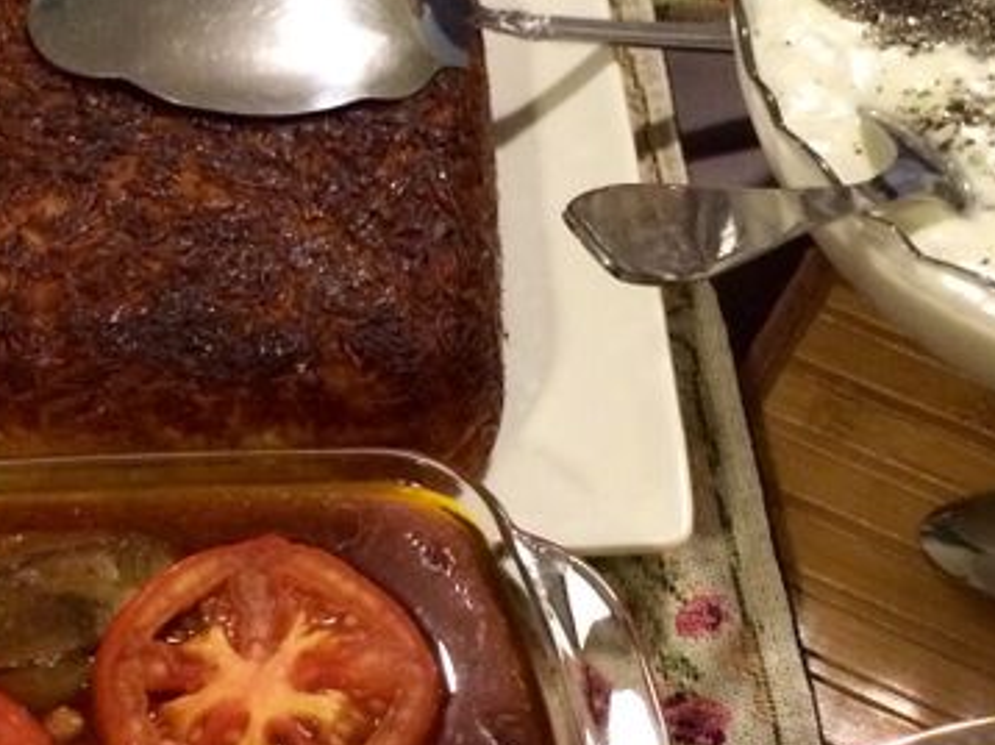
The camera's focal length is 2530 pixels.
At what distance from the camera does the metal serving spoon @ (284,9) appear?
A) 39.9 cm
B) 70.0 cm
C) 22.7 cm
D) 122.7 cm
B
